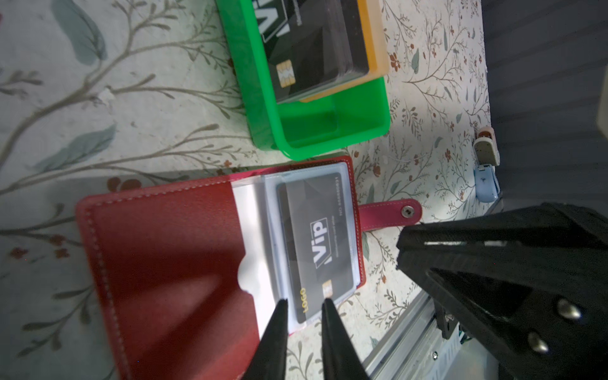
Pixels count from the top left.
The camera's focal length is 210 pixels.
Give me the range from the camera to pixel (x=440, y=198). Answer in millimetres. Around 294 millimetres.
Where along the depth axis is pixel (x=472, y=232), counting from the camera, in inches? 5 inches.
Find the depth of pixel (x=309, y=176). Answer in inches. It's 6 inches away.
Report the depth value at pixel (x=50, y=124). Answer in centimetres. Pixel (x=50, y=124) sits about 8 centimetres away.
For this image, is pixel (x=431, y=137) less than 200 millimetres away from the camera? Nope.
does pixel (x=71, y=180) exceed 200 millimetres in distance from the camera Nope.
